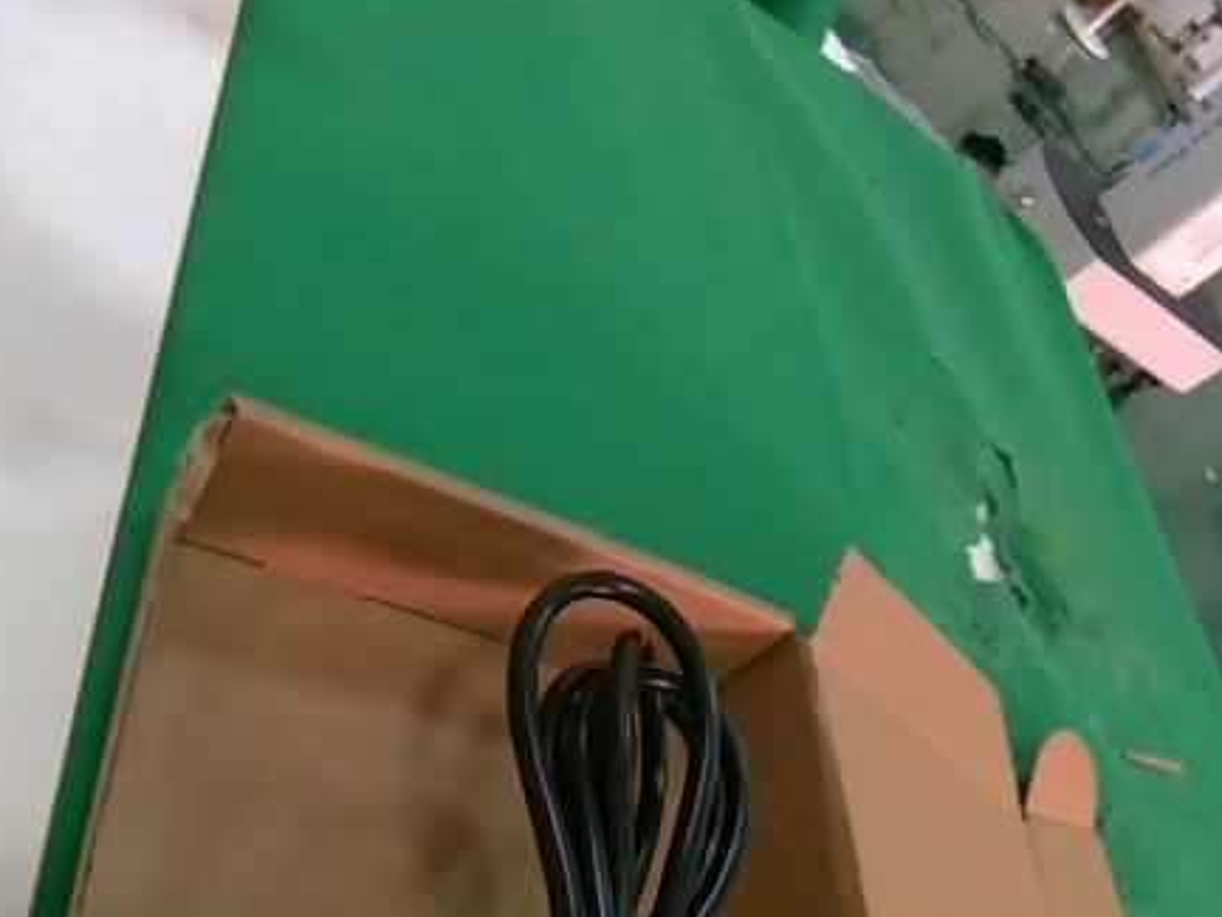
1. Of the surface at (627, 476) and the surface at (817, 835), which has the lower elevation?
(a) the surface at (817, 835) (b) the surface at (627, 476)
b
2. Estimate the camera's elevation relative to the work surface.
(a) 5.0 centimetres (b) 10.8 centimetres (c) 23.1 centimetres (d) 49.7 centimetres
c
